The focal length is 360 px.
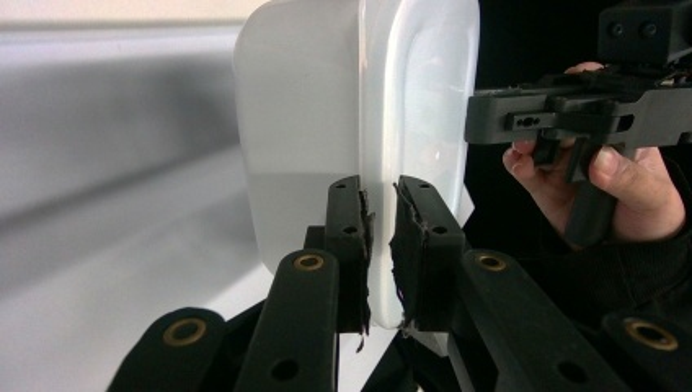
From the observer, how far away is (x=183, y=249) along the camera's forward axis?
0.657 feet

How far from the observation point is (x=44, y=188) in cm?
16.3

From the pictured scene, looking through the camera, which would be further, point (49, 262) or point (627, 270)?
point (627, 270)

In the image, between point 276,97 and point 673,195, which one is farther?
point 673,195

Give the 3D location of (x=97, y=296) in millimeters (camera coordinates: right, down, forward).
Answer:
(-117, 47, 165)

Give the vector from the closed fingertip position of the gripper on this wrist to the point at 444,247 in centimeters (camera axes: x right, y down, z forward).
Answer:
(1.2, 0.4, -3.5)

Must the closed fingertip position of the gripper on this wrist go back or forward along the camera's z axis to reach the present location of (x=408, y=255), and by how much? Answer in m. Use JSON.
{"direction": "back", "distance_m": 0.024}

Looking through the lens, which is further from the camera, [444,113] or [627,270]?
[627,270]

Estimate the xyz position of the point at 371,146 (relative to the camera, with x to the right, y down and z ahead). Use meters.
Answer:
(0.008, -0.016, 0.110)

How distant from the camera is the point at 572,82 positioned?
8.69 inches

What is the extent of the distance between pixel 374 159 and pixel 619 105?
13.5cm

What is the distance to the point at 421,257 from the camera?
0.080 meters

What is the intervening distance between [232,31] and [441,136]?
193mm

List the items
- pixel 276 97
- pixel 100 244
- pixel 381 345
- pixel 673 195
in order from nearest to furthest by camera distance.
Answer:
pixel 276 97
pixel 100 244
pixel 673 195
pixel 381 345

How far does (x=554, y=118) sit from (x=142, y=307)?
0.752 feet

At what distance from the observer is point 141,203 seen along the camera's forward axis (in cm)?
19.1

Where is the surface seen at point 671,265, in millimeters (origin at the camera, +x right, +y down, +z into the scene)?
(231, 49, 250)

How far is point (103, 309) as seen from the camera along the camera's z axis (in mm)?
165

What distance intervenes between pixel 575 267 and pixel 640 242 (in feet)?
0.157

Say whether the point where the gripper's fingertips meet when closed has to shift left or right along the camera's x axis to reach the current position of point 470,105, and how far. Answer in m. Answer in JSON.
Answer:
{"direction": "right", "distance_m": 0.053}

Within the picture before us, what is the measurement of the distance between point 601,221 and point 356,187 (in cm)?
21.9

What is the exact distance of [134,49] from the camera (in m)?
0.215

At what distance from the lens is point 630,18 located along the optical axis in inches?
7.99

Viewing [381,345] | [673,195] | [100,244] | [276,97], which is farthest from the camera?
[381,345]

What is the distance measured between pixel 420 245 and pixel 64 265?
0.167m

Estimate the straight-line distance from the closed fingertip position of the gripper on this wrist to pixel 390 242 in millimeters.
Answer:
11

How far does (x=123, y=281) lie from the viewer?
174mm
